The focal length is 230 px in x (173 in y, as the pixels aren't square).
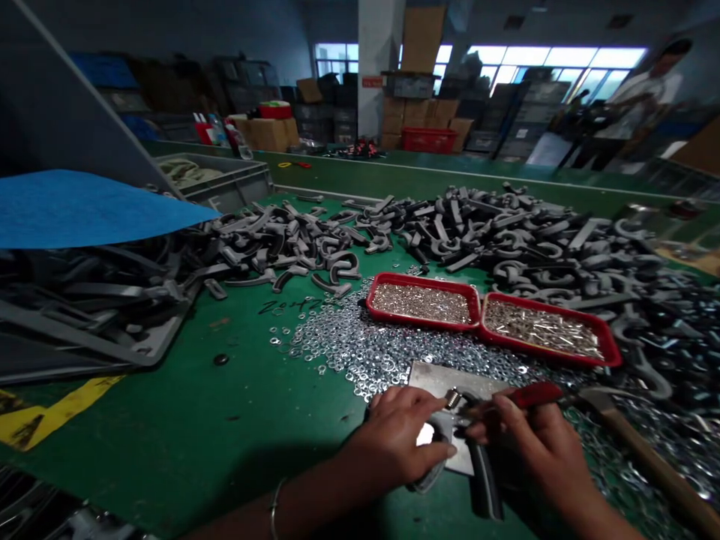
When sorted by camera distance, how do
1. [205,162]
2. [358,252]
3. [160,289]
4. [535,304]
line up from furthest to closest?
[205,162]
[358,252]
[535,304]
[160,289]

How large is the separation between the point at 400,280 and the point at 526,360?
0.281m

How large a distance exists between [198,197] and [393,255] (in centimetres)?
63.2

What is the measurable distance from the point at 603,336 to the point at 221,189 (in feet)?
3.518

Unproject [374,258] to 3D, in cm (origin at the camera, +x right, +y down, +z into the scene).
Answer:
(4.2, -4.0, 63.8)

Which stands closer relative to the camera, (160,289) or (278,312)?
(160,289)

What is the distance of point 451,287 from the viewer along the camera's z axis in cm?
45.6

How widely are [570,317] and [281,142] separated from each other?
75.60 inches

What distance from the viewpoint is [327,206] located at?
912 mm

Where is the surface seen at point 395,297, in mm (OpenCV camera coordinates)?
(71, 73, 455)

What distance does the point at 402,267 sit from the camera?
0.598 m

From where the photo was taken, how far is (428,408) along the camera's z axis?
0.258m

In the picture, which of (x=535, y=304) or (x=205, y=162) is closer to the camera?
(x=535, y=304)

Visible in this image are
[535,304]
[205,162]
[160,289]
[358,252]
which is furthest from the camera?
[205,162]

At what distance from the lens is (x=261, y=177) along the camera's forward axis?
94.0cm

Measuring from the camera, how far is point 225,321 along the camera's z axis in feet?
1.477

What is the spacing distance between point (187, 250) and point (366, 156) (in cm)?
141.0

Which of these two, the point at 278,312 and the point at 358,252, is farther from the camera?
the point at 358,252

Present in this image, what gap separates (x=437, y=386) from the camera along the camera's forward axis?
33.0 centimetres

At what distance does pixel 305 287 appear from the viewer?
0.528m

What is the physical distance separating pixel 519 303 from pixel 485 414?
264 millimetres

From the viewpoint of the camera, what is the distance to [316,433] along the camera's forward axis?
0.961ft

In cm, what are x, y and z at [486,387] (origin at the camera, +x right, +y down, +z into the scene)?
(19.2, 24.0, 33.1)
